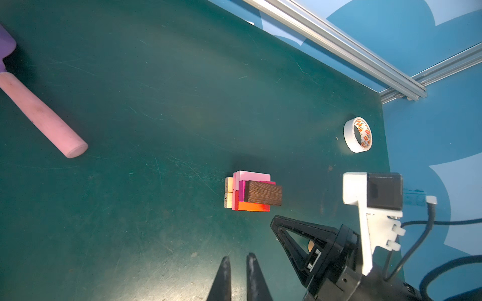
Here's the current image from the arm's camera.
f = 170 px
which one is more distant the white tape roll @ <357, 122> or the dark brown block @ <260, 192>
the white tape roll
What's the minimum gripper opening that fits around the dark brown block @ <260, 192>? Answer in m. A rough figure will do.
0.03 m
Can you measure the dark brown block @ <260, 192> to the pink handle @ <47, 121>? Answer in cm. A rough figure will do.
27 cm
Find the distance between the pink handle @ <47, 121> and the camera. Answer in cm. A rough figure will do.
19 cm
